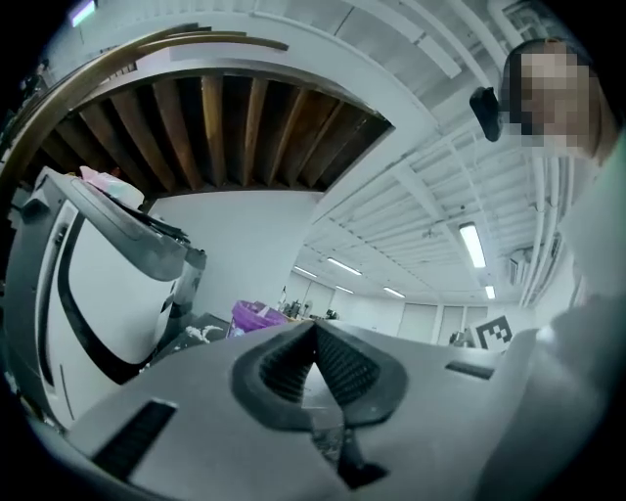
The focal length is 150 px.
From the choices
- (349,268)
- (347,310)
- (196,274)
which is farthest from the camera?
(347,310)

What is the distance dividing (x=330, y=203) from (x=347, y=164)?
1.975 ft

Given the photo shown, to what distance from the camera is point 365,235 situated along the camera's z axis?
9.270ft

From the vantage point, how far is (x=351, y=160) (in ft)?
4.778

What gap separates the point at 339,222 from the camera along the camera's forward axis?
2773mm

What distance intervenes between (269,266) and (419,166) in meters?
1.968

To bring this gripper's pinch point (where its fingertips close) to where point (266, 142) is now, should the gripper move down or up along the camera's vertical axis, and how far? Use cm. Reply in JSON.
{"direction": "up", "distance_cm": 95.2}

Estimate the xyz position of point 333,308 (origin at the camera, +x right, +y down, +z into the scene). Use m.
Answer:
(0.763, 2.477, 5.735)

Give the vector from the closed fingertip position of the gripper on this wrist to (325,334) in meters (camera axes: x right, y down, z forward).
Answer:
(-0.001, 0.005, -0.018)

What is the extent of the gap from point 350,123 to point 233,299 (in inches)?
76.94

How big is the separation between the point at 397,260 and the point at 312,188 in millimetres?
2649

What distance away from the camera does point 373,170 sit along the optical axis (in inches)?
51.33

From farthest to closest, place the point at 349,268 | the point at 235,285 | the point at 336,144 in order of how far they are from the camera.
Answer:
the point at 349,268 > the point at 235,285 > the point at 336,144

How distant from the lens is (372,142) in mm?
1173

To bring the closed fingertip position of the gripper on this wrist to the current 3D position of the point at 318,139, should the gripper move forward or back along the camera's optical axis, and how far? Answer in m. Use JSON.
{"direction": "forward", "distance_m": 0.987}

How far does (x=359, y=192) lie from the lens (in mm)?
1630

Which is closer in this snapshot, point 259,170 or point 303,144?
point 303,144

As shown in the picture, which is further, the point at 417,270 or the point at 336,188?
the point at 417,270

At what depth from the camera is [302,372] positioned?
8.4cm

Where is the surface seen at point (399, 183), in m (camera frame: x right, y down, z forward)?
(1.011, -0.768, 1.530)

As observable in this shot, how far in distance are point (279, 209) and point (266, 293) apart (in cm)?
98.1

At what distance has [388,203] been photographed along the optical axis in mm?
1882

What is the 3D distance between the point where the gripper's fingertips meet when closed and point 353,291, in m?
6.196

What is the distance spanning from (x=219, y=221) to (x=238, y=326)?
1.430m

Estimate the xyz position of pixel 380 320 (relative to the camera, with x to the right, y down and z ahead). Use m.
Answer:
(2.814, 3.110, 5.656)

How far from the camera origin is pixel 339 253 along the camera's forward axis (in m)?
3.987

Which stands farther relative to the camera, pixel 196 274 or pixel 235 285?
pixel 235 285
